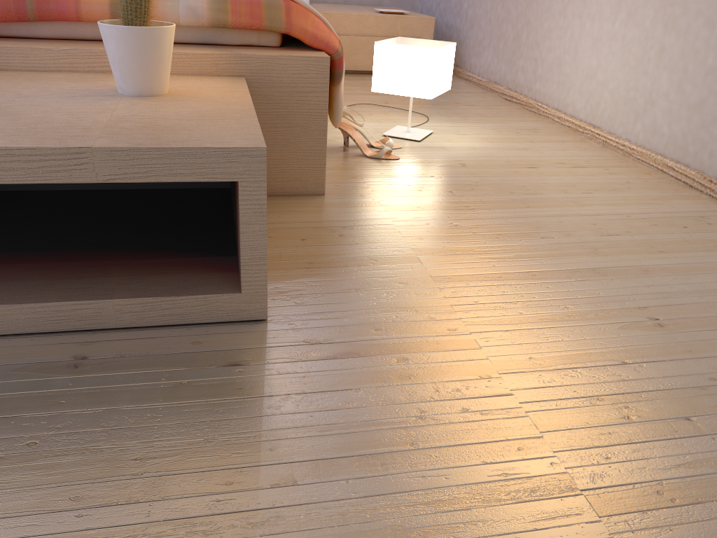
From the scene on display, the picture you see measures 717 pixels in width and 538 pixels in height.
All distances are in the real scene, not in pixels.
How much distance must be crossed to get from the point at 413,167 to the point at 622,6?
1.06 metres

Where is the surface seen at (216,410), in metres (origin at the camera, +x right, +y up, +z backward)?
(-0.20, -0.19, -0.85)

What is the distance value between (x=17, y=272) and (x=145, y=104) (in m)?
0.38

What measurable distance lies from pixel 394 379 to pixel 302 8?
42.9 inches

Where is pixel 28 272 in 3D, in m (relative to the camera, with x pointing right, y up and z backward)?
(-0.57, -0.01, -1.06)

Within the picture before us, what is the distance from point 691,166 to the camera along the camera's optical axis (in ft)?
6.46

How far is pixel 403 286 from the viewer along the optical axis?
1220 mm

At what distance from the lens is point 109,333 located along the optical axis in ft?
3.31

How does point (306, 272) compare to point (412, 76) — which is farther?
point (412, 76)

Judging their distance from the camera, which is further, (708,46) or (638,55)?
(638,55)

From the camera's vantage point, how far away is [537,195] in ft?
5.86

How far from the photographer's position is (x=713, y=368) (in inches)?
40.2

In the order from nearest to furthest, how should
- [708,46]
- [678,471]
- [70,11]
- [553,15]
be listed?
[678,471] → [70,11] → [708,46] → [553,15]

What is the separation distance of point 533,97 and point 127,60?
2193mm

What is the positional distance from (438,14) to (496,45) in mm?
969

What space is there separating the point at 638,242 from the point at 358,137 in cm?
95

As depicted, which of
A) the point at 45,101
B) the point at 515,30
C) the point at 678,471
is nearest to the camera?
the point at 678,471

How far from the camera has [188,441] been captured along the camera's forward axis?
80 centimetres

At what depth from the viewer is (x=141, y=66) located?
3.90ft

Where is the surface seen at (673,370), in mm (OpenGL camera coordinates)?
(511, -165, -1008)

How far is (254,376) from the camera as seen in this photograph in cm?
93

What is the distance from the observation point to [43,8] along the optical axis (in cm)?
142

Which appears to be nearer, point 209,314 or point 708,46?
point 209,314
